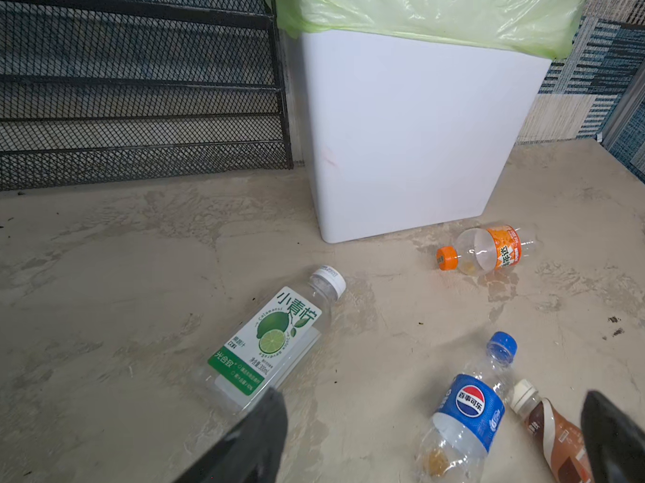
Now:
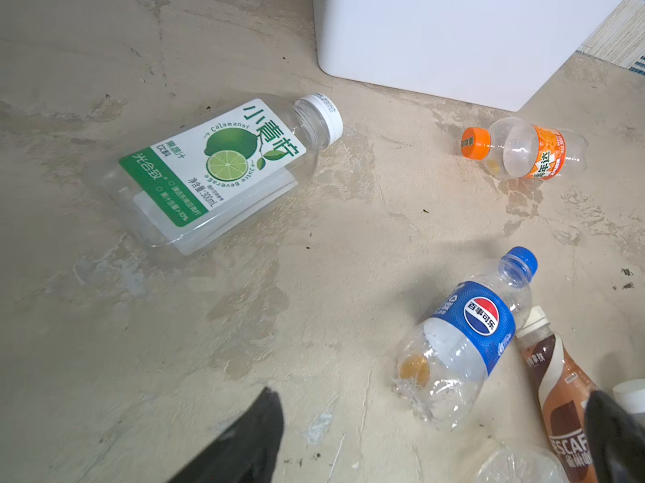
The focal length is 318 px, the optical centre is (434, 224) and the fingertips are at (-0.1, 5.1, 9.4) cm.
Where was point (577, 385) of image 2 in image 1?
[570, 441]
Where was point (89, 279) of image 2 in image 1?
[194, 450]
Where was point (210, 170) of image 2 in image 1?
[261, 348]
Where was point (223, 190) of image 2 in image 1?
[272, 360]
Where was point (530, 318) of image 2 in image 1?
[518, 392]
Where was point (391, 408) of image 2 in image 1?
out of view
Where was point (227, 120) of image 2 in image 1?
[267, 309]
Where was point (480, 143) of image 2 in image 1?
[450, 258]
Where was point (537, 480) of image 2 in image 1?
out of view
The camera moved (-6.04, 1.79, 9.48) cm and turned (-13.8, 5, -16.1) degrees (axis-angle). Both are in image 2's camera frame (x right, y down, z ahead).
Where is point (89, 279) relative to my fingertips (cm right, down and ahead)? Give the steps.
Same point in image 1: (194, 450)
Lens distortion: small, but non-square pixels can throw off triangulation
Estimated depth ~ 18.8 cm
Right of the camera ~ -20.5 cm
Down from the camera ~ 3.1 cm
From the fingertips = (right, down, depth) - fingertips = (-20.5, 3.1, 18.8) - (-0.1, 5.1, 9.4) = (-20.4, -2.0, 9.4) cm
Between the fingers? no
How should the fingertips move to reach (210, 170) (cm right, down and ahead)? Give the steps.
Same point in image 1: (261, 348)
Lens distortion: small, but non-square pixels can throw off triangulation
Estimated depth ~ 20.2 cm
Right of the camera ~ -14.2 cm
Down from the camera ~ -3.2 cm
From the fingertips = (right, down, depth) - fingertips = (-14.2, -3.2, 20.2) - (-0.1, 5.1, 9.4) = (-14.1, -8.3, 10.8) cm
Between the fingers? no
